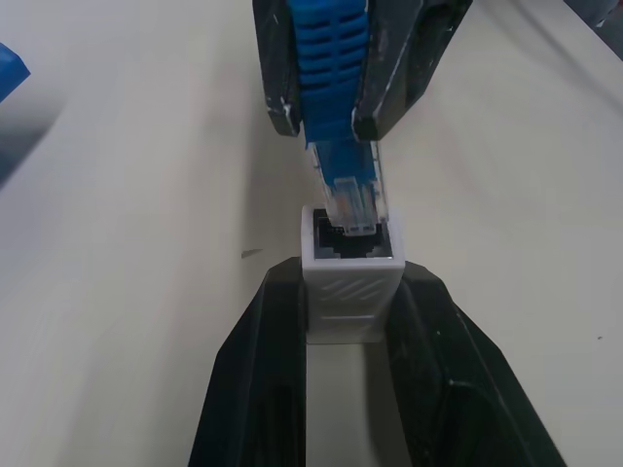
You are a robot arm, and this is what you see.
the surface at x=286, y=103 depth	6.3 centimeters
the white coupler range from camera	7.7 centimeters
